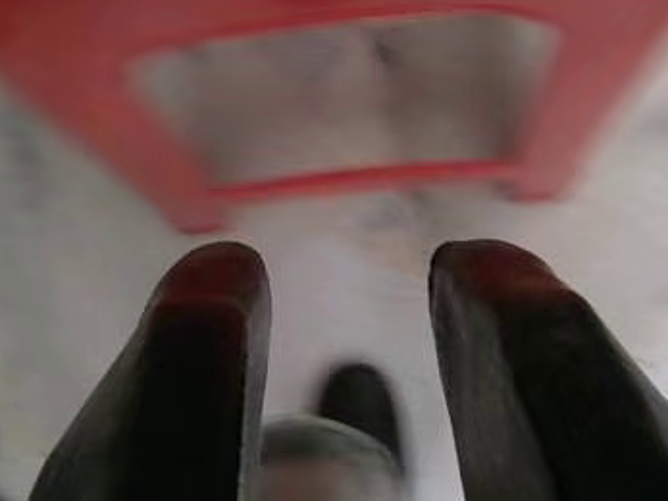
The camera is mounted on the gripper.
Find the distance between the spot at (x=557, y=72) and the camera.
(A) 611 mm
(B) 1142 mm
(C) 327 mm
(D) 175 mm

C

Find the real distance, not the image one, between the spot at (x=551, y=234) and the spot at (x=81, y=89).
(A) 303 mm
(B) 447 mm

B

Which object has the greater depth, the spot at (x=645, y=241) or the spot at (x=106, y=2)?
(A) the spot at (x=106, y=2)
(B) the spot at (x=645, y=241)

B

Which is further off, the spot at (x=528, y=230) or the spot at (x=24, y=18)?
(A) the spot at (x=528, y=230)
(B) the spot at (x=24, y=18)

A

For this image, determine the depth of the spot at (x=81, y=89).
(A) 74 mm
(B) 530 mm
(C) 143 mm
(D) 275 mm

D

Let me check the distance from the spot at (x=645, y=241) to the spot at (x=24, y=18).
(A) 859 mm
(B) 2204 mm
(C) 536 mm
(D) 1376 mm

C

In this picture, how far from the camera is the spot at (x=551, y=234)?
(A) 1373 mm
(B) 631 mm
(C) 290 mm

B

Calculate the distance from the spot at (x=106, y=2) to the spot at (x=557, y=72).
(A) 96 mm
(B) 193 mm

B

